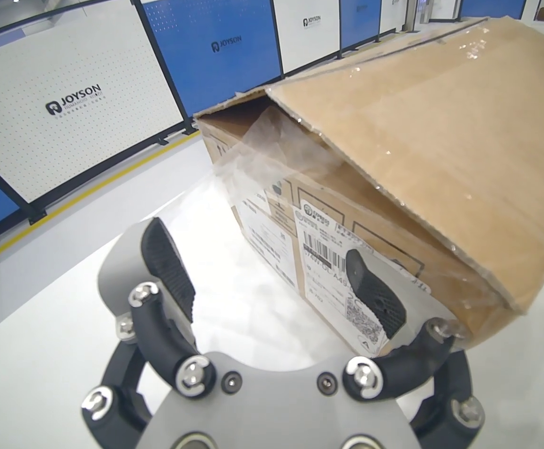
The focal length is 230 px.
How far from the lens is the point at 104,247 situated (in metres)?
0.349

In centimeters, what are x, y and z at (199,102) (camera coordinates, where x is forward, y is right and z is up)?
(234.8, -75.5, 127.7)

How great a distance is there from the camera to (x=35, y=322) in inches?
10.95

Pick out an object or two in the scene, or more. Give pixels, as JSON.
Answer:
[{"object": "labelled end wall", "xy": [320, 258]}]

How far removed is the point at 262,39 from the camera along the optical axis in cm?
250.3

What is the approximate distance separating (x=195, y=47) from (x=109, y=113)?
1.010 meters

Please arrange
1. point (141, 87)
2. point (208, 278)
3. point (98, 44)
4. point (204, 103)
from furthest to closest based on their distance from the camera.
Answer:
point (204, 103), point (141, 87), point (98, 44), point (208, 278)

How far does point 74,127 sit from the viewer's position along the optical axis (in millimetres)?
1734

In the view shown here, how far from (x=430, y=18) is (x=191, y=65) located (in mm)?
6430

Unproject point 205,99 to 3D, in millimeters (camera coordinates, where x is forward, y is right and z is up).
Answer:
(2372, -703, 1326)

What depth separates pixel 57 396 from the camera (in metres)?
0.214

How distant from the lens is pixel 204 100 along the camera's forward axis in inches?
93.17

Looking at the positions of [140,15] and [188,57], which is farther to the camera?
[188,57]

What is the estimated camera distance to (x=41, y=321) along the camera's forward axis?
27.7cm

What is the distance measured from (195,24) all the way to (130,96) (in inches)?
35.72

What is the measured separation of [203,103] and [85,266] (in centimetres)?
248.6

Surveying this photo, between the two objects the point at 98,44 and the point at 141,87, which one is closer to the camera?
the point at 98,44

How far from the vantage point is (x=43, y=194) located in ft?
5.790
